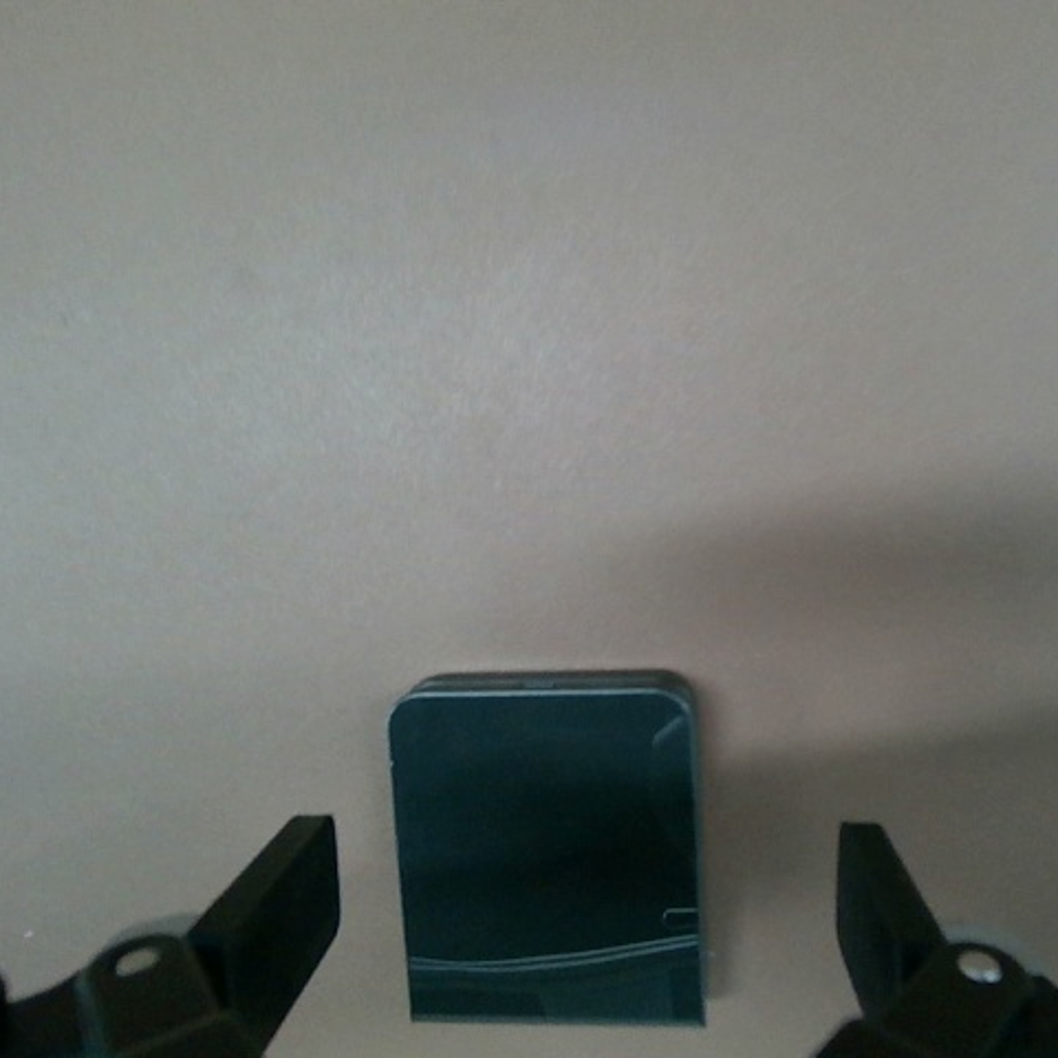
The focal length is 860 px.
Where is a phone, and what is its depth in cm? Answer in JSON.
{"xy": [545, 787], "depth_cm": 20.0}
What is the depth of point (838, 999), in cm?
21.3
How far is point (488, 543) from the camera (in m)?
0.211
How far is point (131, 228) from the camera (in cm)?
21.2
